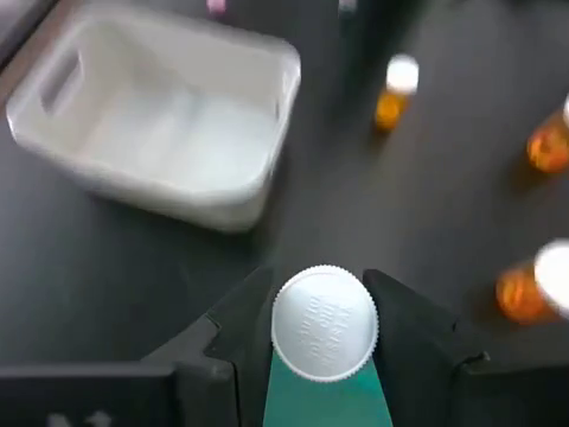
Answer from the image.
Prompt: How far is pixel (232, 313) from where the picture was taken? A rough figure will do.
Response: approx. 7cm

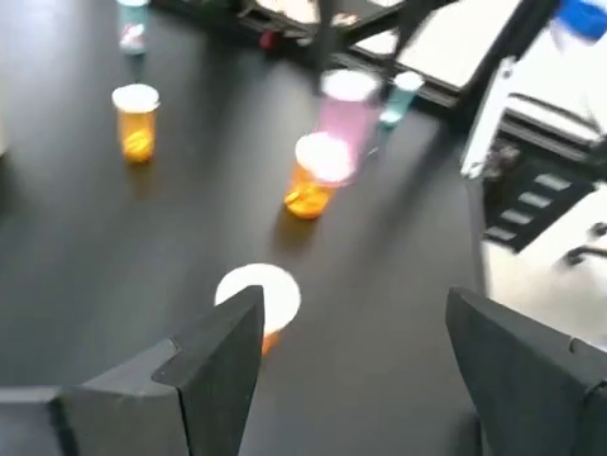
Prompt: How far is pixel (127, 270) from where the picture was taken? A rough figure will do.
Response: approx. 31cm

